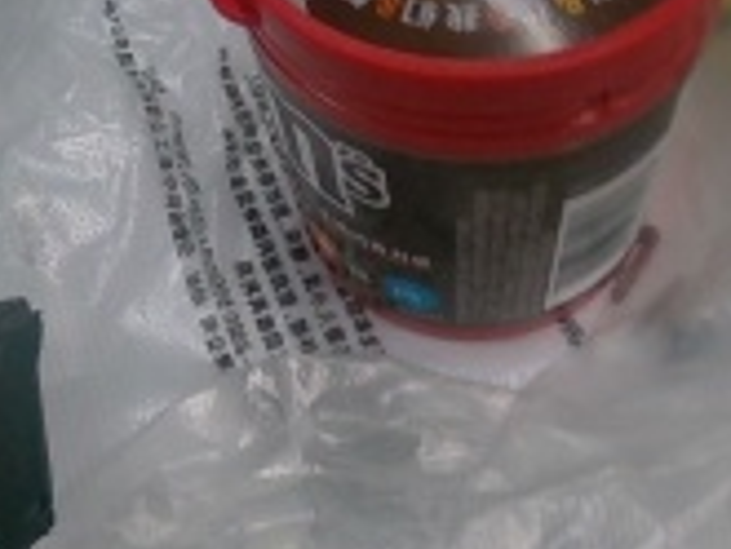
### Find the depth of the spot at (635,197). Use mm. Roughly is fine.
138 mm

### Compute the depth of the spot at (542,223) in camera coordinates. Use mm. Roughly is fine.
130 mm

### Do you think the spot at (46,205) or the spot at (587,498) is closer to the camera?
the spot at (587,498)

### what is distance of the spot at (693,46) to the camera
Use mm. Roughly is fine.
115 mm

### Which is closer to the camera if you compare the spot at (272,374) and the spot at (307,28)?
the spot at (307,28)

